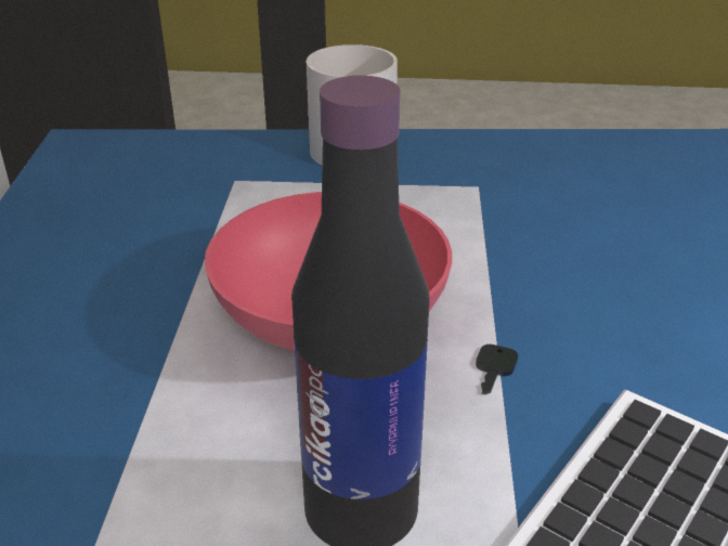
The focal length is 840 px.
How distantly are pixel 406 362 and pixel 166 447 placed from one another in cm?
18.7

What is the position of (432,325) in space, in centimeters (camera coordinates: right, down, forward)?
(4.6, 3.6, 57.0)

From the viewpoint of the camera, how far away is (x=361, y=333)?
34.0 centimetres

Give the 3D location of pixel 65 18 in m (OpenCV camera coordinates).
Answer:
(-0.718, -0.611, 2.017)

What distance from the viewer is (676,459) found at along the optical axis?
45.2 cm

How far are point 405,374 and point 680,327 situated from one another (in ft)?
0.94

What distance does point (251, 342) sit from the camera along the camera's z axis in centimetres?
55.4

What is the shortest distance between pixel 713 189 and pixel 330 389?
0.50 m

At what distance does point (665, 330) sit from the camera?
56.6cm

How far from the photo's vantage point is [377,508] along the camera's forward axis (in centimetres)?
40.2

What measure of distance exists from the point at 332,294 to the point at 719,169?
0.54 meters

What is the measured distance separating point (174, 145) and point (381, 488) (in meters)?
0.50

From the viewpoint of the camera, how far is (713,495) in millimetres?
428

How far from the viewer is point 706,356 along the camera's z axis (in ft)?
1.78

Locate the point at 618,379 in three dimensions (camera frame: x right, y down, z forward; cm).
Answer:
(15.8, 6.6, 52.5)

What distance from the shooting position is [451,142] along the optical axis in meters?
0.80

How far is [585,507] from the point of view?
42.2 centimetres
